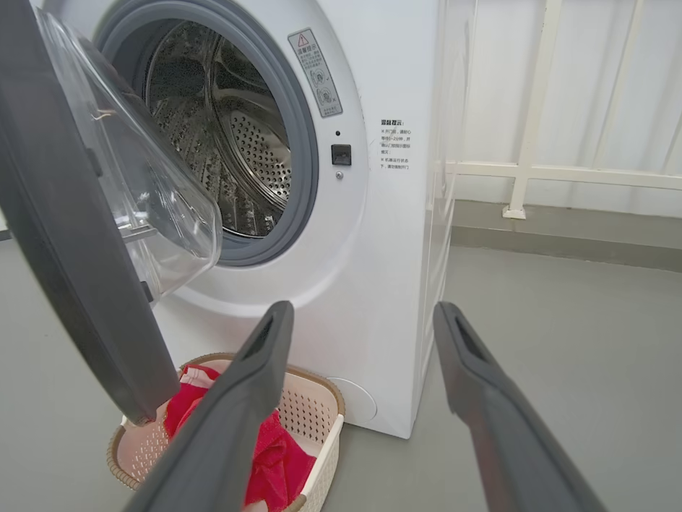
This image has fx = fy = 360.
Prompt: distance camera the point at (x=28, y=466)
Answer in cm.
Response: The point at (x=28, y=466) sits about 58.1cm away.

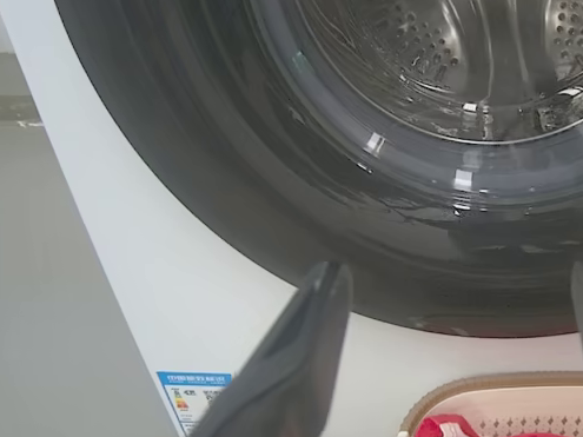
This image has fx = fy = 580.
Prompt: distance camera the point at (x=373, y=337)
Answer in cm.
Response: The point at (x=373, y=337) sits about 47.9cm away.

